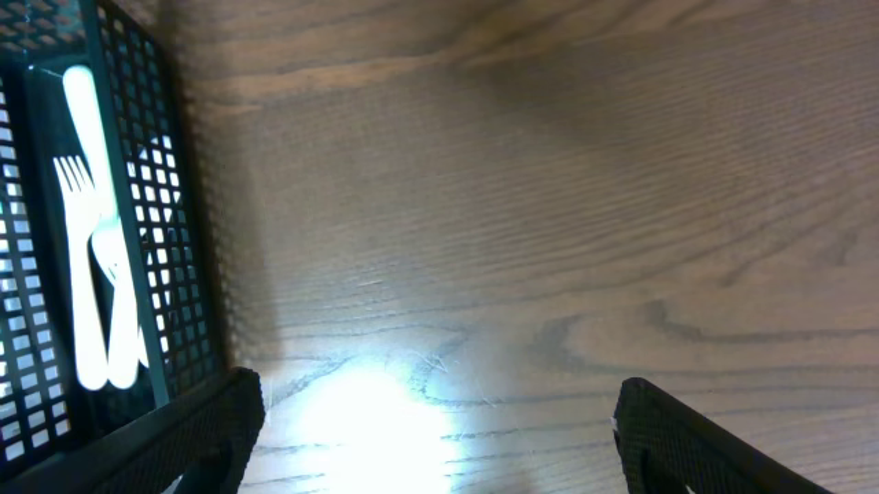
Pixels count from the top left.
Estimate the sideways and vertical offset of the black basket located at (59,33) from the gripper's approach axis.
246 mm left; 77 mm up
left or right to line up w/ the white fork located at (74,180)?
left
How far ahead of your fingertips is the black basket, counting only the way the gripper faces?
245 mm
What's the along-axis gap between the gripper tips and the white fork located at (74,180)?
214 mm
